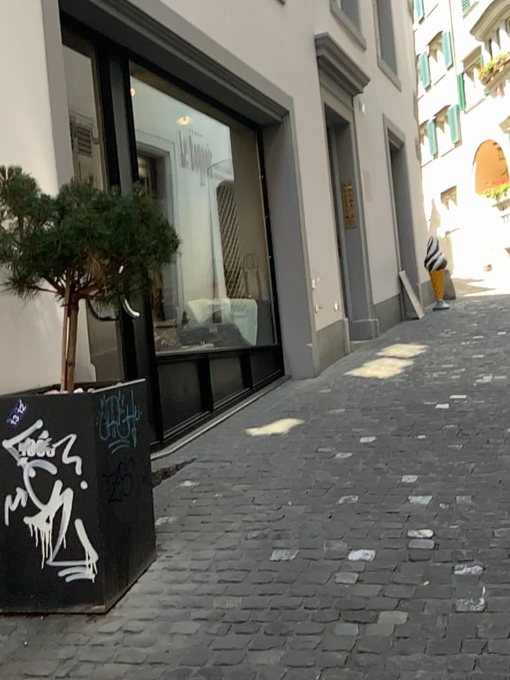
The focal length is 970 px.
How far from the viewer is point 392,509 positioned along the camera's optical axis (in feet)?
13.5

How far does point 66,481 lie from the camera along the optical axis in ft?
11.0

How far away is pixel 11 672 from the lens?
2988 millimetres

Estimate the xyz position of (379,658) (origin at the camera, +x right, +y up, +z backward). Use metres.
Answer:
(0.35, -0.90, -2.79)

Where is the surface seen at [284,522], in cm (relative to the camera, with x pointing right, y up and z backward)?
(12, -76, -409)

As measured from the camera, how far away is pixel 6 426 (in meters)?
3.45

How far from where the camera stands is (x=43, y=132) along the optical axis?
13.2 ft

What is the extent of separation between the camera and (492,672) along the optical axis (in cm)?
264

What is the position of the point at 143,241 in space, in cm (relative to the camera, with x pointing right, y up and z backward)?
(-40, 36, -349)

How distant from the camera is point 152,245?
3515mm

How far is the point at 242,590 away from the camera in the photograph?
134 inches

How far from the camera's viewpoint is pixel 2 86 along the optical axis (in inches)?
151
